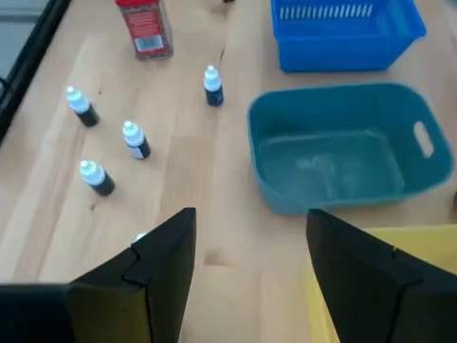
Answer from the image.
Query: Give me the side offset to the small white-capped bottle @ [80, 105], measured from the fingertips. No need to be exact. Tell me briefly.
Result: 16 cm to the left or so.
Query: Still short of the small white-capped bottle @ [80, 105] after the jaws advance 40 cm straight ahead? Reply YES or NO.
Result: NO
